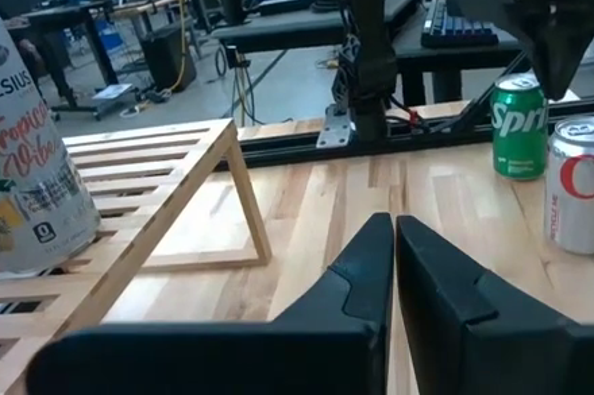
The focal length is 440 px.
> Tell me the width of the green can in the real world.
6.0 cm
> Which is at a greater distance from the camera, the green can or the lid at pixel (x=582, y=130)?
the green can
> how far is it the green can at pixel (x=519, y=104) to the lid at pixel (x=582, y=130)
11.8 cm
